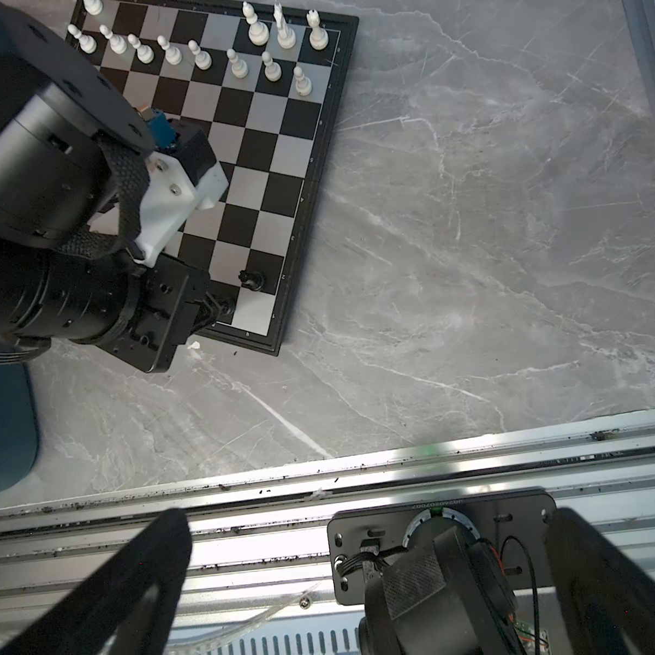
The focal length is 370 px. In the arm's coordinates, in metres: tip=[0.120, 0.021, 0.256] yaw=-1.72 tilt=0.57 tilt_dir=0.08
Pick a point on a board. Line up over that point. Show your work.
Board: pixel (267, 128)
Where the gripper would land: (401, 400)
Gap right in the image ≈ -0.126 m
Gap up in the image ≈ 0.246 m
Image right, in the arm's axes = (cos(yaw), sin(yaw)) = (cos(-1.72), sin(-1.72)) = (-0.149, -0.989)
Image up, in the arm's axes = (-sin(yaw), cos(yaw)) = (0.989, -0.149)
Move = gap right × image right + gap up × image up = -0.126 × (-0.149, -0.989) + 0.246 × (0.989, -0.149) = (0.262, 0.088) m
Goal = tip + move = (0.120, 0.021) + (0.262, 0.088) = (0.382, 0.109) m
Length of the move = √(0.262² + 0.088²) = 0.276 m
Lined up before the move (within 0.02 m)? 0.276 ≥ 0.02, so no
